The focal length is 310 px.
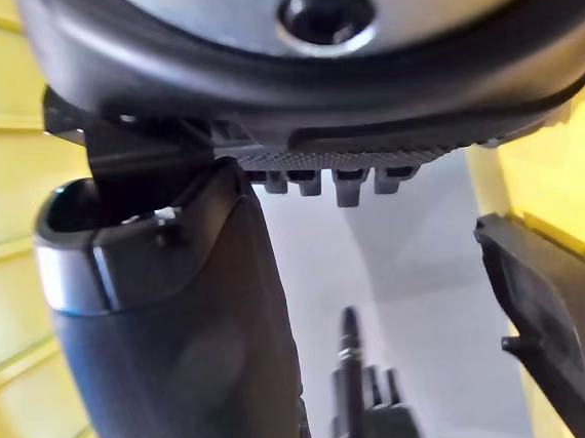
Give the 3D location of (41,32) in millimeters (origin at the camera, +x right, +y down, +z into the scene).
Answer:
(-41, -31, 52)

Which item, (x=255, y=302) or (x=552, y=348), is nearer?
(x=255, y=302)

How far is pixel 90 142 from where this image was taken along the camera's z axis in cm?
6.4

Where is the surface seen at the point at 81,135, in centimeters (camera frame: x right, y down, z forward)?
(-4.4, -1.8, 6.7)

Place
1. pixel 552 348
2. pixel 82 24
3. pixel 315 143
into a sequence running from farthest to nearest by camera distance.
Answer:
1. pixel 552 348
2. pixel 315 143
3. pixel 82 24

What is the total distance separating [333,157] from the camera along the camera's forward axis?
87 mm

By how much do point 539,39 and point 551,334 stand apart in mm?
136

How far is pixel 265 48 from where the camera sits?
53mm

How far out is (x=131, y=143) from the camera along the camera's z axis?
0.06 metres

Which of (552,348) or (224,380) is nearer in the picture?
(224,380)

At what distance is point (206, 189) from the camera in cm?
6.4

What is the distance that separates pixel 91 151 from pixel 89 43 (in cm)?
2.1

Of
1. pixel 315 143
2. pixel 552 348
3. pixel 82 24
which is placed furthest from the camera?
pixel 552 348

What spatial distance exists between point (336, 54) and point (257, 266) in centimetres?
4.6

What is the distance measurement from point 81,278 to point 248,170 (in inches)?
2.34

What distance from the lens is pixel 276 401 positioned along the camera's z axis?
7.5cm

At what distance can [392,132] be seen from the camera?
0.06 meters

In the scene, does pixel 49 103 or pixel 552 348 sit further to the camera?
pixel 552 348

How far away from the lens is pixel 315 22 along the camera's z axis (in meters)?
0.05

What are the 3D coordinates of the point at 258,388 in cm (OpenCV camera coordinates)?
(-0.7, 3.7, 6.8)

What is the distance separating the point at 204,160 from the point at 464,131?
54mm

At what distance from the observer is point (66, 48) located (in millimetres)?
53
